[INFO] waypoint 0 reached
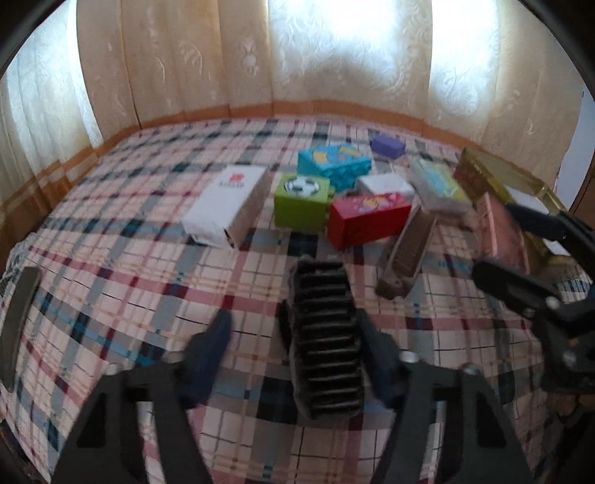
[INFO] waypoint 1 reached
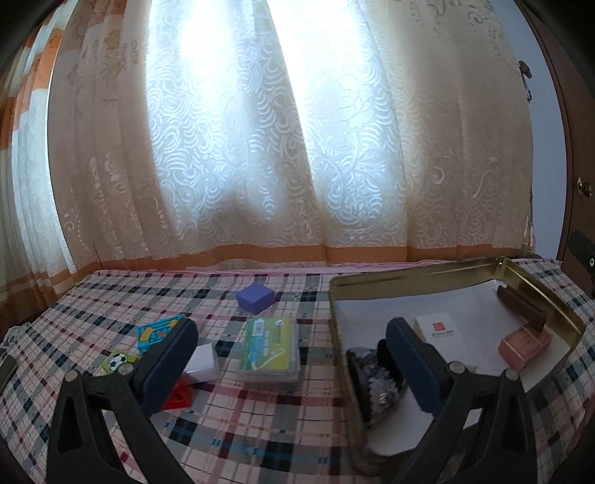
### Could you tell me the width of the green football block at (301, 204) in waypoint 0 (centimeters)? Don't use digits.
four centimetres

